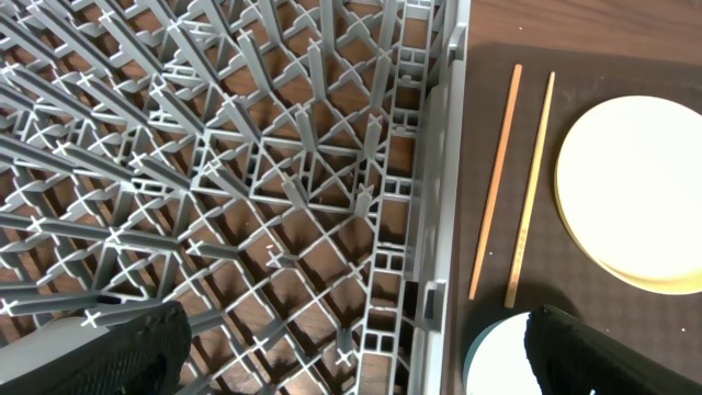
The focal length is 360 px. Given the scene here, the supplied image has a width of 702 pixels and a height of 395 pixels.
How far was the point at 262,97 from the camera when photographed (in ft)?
1.123

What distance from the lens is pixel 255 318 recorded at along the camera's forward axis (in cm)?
30.7

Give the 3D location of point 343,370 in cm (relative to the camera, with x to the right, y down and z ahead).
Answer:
(-0.8, 14.5, 30.0)

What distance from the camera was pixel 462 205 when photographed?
33.2 cm

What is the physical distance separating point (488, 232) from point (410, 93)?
0.495 feet

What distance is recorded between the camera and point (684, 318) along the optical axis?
0.317 meters

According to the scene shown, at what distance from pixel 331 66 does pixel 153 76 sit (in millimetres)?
170

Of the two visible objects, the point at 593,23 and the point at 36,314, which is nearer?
the point at 36,314

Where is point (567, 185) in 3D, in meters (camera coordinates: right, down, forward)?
(0.204, -0.012, 0.337)

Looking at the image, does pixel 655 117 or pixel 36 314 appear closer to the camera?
pixel 36 314

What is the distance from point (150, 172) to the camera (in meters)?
0.259

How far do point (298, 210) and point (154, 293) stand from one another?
141 mm

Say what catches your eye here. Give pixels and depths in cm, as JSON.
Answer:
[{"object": "chopsticks", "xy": [532, 182], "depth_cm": 33.6}, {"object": "plate", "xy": [635, 188], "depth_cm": 34.0}, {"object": "blue bowl", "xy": [499, 357], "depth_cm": 28.1}]

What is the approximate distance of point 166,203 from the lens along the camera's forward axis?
0.317 metres

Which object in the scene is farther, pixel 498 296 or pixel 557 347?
pixel 498 296

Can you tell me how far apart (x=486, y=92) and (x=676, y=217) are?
0.215m

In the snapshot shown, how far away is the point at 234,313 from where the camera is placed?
12.10 inches

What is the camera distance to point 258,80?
12.50 inches
